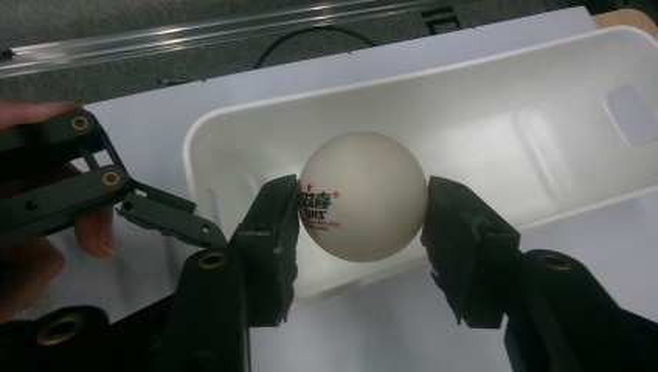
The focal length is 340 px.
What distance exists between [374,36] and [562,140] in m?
1.009

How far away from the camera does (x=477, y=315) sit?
75 millimetres

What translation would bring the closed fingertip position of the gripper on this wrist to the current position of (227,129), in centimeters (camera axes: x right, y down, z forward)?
(-6.2, -3.6, 6.6)

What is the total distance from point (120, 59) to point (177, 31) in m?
0.203

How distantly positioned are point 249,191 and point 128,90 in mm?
1032

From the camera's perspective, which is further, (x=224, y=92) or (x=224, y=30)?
(x=224, y=30)

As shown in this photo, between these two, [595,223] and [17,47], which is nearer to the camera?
[595,223]

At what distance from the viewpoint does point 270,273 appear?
0.074 metres

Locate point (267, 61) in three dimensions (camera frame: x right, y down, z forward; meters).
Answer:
(-0.199, -0.409, 1.107)

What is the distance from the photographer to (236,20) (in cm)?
110.8

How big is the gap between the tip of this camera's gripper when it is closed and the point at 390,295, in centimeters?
14.9

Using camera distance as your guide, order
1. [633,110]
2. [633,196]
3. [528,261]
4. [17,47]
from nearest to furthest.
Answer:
1. [528,261]
2. [633,196]
3. [633,110]
4. [17,47]

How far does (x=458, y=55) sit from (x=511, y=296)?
0.286 metres

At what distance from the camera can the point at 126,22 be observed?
1134mm

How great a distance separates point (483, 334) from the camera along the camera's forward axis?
23.6 centimetres

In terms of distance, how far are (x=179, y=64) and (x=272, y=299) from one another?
1192 mm

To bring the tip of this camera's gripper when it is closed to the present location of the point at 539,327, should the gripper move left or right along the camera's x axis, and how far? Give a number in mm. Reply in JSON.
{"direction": "right", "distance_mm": 27}

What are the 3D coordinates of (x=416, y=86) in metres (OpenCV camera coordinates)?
(0.050, -0.057, 0.192)

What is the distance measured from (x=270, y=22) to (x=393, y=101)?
107.6 cm

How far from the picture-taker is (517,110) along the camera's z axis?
283mm

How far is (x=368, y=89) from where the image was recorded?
181mm

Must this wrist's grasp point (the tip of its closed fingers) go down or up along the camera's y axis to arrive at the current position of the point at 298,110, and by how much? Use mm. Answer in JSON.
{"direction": "up", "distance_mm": 47}

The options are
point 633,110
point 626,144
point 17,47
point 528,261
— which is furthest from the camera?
point 17,47

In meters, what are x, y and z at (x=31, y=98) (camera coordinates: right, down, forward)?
(-0.903, -0.266, 1.020)

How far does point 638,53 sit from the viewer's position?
0.205m

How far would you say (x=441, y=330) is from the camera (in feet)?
0.769

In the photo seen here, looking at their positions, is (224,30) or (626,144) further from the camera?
(224,30)
